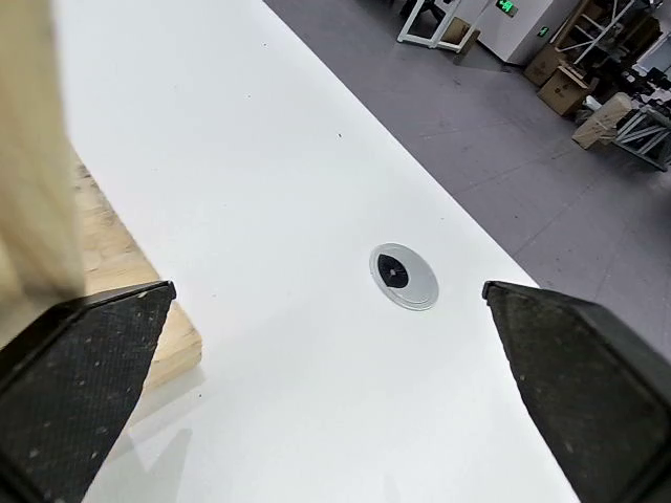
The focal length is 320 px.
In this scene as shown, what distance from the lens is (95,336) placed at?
0.235 ft

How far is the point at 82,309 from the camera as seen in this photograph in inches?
2.75

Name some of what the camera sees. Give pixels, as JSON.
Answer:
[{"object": "round metal grommet", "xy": [404, 275]}]

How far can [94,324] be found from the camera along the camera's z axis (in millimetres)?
71
